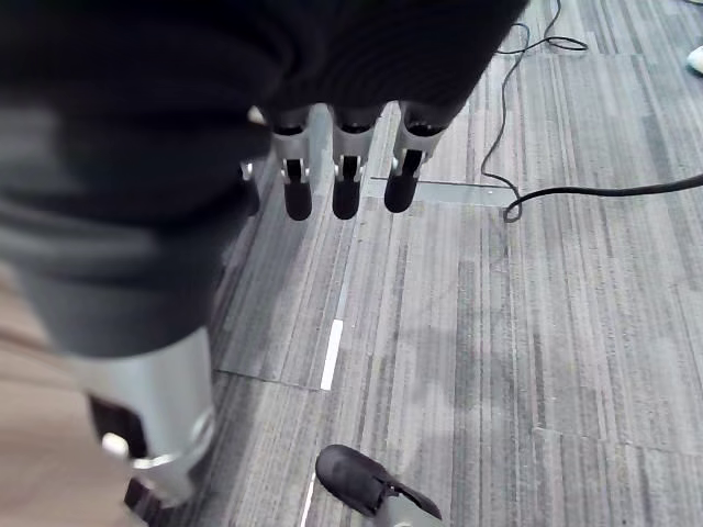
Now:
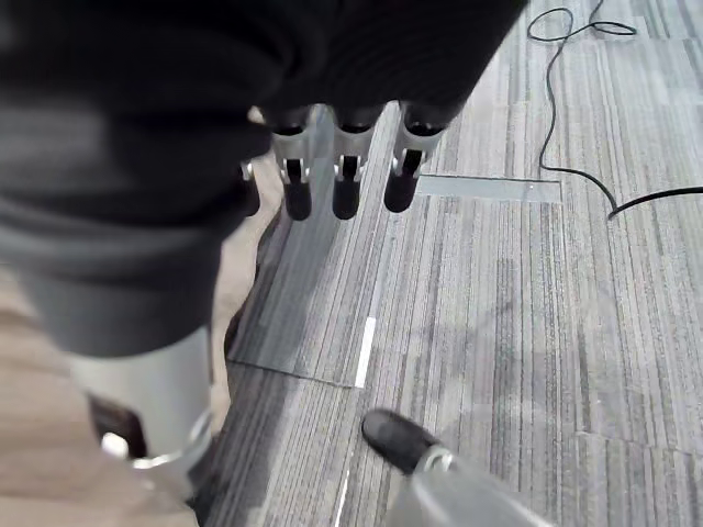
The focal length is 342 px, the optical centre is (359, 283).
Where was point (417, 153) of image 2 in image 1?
on the gripper
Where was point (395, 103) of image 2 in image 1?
on the gripper
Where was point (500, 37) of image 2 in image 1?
on the gripper
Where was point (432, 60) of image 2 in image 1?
on the gripper
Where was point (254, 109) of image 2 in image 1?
on the gripper
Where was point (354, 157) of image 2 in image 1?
on the gripper
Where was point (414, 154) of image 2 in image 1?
on the gripper
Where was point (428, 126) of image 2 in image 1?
on the gripper
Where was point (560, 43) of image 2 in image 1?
on the gripper
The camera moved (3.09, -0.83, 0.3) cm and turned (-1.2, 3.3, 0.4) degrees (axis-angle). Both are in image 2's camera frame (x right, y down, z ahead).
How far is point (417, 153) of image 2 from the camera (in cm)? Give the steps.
Same point in image 1: it moves with the camera, so can't triangulate
Estimated depth ≈ 15.9 cm
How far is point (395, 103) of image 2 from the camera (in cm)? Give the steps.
Same point in image 1: it moves with the camera, so can't triangulate
Estimated depth ≈ 8.1 cm
